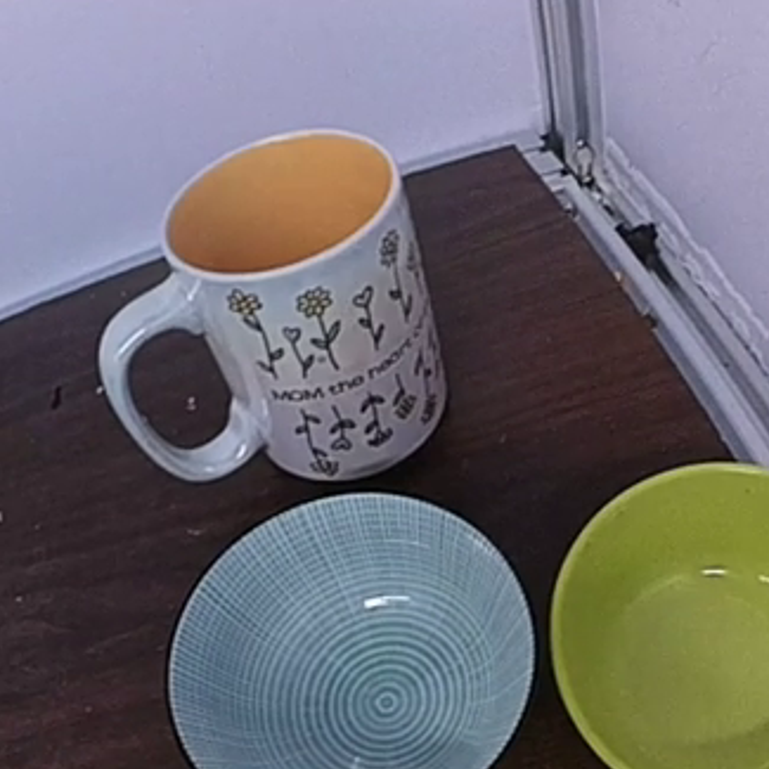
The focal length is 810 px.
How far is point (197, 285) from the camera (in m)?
0.25
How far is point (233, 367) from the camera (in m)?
0.29
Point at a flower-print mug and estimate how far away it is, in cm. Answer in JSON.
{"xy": [344, 384], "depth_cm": 28.2}
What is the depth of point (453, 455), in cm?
33.1
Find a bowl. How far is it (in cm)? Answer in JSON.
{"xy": [351, 661], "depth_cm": 26.2}
